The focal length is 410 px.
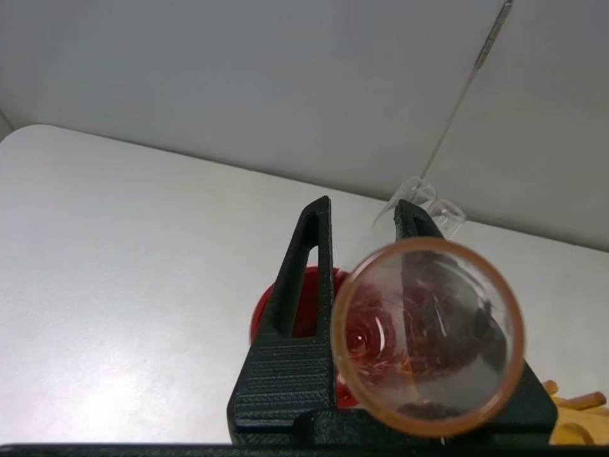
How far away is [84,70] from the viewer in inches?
13.89

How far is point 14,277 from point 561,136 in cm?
44.0

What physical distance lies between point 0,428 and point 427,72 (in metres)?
0.373

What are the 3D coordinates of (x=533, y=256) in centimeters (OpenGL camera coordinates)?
(21.8, -2.6, -37.6)

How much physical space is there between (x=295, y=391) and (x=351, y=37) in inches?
10.20

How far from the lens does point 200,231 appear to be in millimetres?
366

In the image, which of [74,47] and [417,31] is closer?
[417,31]

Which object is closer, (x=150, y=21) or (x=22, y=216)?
(x=150, y=21)

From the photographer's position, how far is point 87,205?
374 millimetres

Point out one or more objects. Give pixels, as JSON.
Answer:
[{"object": "clear test tube", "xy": [427, 337]}]

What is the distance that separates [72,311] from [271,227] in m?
0.170

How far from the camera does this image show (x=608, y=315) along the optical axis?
1.137 feet

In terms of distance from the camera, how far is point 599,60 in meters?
0.248

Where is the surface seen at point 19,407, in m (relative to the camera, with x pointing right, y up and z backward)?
(-0.191, -0.120, -0.285)

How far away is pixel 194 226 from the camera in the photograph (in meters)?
0.369

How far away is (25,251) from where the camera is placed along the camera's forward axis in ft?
1.140

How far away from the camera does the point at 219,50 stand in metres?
0.306

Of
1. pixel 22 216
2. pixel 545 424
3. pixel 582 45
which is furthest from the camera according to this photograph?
pixel 22 216
